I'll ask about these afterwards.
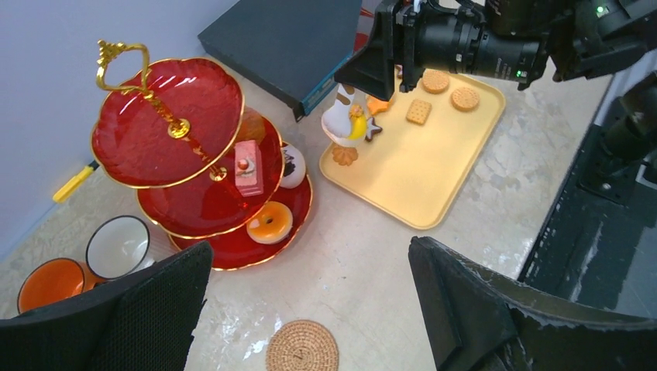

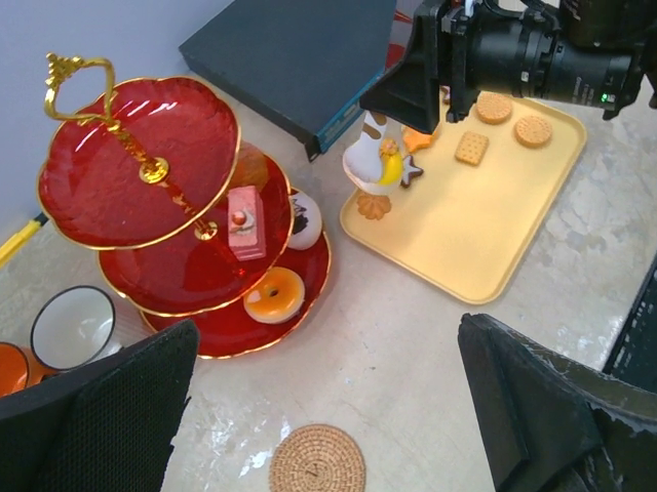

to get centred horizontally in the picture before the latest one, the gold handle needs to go right.
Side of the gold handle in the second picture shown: left.
